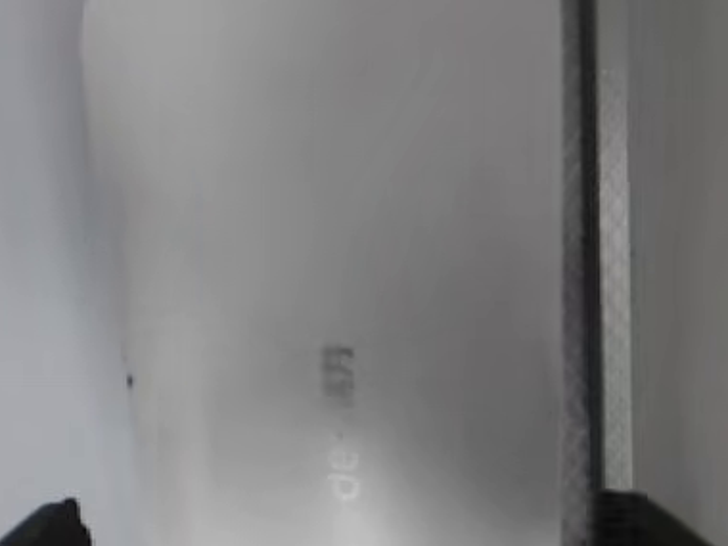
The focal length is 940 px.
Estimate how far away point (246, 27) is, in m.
0.121
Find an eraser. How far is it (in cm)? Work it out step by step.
Position in the image: (332, 320)
Edge pixels: (129, 352), (560, 350)
Span in the image = √((560 - 129)² + (352 - 350)²) = 431 px
True span ≈ 6.0 cm
Depth = focal length · true span / span in the image = 940 · 6.0 / 431 = 13.1 cm
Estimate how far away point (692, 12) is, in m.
0.145
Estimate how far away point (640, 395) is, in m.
0.167
